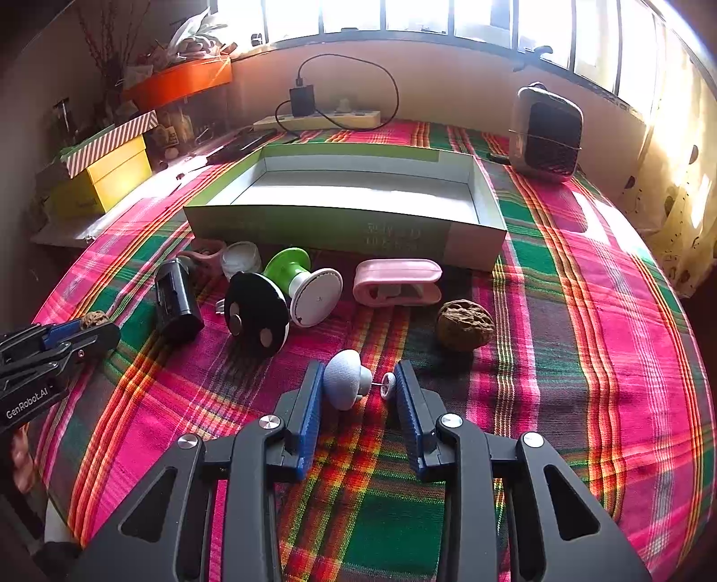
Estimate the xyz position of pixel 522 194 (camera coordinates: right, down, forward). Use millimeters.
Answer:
(193, -123, 262)

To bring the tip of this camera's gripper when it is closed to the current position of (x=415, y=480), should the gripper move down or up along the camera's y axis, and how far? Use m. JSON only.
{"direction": "down", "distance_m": 0.038}

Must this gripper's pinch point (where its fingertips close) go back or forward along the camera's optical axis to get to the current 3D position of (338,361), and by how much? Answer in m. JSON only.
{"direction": "back", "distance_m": 0.022}

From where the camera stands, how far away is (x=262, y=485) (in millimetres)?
51

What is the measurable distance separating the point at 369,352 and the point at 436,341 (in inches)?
1.43

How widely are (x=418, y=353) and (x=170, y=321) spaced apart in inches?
5.37

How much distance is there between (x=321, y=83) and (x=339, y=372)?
0.639m

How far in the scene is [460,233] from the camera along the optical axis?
157 mm

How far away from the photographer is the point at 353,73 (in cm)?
44.7

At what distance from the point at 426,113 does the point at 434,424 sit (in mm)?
617

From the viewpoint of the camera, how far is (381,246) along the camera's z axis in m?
0.180

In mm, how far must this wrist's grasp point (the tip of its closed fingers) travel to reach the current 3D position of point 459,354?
53

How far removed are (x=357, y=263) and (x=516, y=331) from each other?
0.362 feet

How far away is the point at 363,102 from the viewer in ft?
1.624

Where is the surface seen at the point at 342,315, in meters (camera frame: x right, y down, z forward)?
(-0.008, 0.008, 0.154)

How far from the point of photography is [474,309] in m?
0.125

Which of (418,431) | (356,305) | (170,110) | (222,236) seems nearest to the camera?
(418,431)

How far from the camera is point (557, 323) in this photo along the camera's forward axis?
0.144 m

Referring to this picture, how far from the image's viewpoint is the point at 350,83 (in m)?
0.467

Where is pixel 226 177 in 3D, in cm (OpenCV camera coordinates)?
(-12.8, -12.0, 22.9)

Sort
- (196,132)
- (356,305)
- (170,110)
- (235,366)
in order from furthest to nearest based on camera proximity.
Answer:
(196,132) → (170,110) → (356,305) → (235,366)

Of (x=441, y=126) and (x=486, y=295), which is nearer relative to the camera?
(x=486, y=295)

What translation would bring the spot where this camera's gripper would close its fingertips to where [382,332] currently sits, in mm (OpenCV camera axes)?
(13, -19, 17)

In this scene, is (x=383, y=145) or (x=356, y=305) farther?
(x=383, y=145)

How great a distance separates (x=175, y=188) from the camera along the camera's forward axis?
0.314 meters

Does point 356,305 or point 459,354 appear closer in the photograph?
point 459,354

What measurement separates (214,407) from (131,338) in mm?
95
